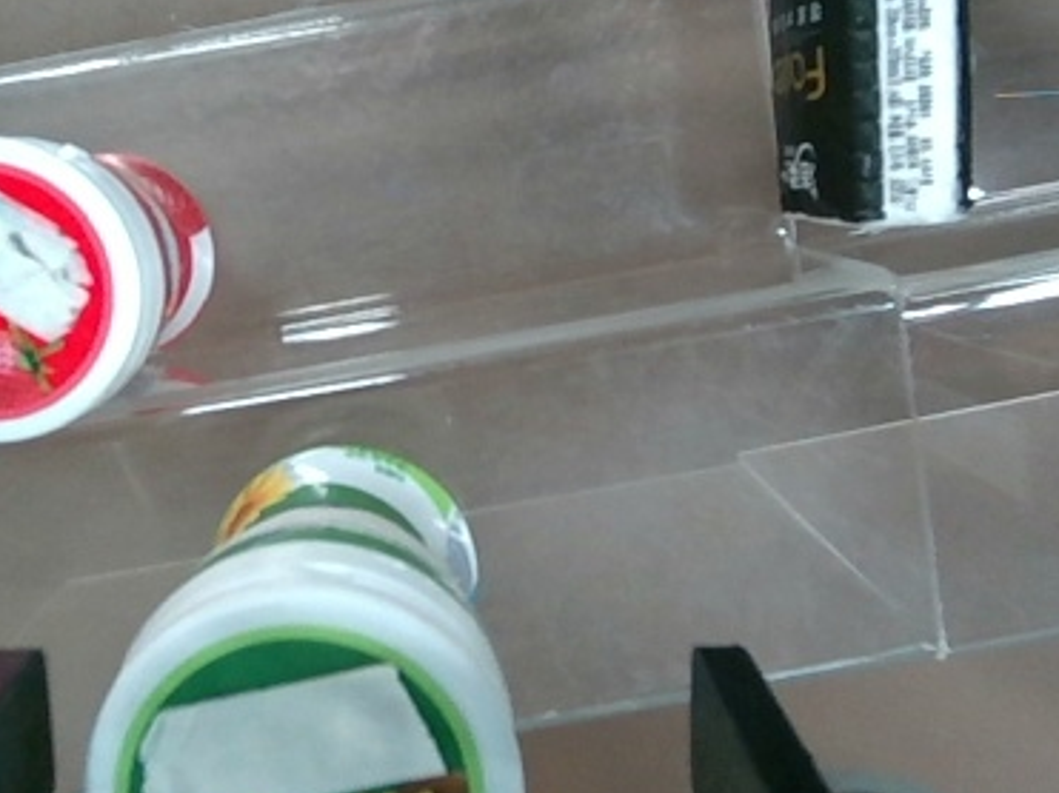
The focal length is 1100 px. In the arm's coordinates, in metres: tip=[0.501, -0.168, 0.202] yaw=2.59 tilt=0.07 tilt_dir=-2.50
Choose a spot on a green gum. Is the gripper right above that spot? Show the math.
Green gum: pixel (303, 754)
Spot straight below the gripper: (375, 661)
Offset right in the image ≈ -0.007 m
Offset up in the image ≈ -0.002 m
Image right, in the arm's axes = (cos(yaw), sin(yaw)) = (cos(2.59), sin(2.59)) = (-0.852, 0.524)
Image up, in the arm's axes = (-sin(yaw), cos(yaw)) = (-0.524, -0.852)
Move = offset right * image right + offset up * image up = -0.007 * (-0.852, 0.524) + (-0.002) * (-0.524, -0.852) = (0.007, -0.002) m
Target = tip + move = (0.501, -0.168) + (0.007, -0.002) = (0.508, -0.170) m
Length of the move = sqrt(0.007^2 + (-0.002)^2) = 0.007 m
Lined up (within 0.02 m)? 0.007 < 0.02, so yes
